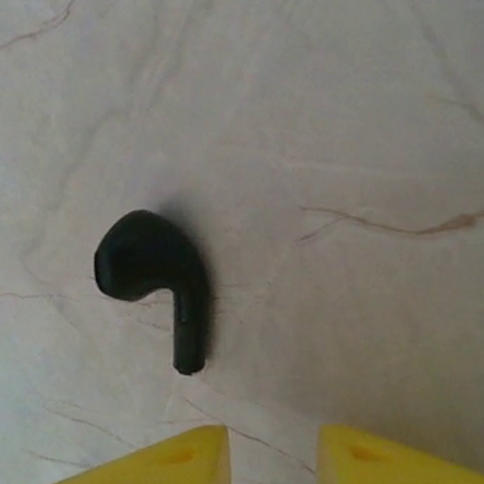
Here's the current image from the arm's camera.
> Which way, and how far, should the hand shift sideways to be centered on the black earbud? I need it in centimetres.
left 2.1 cm
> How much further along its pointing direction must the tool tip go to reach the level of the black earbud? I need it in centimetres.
1.4 cm
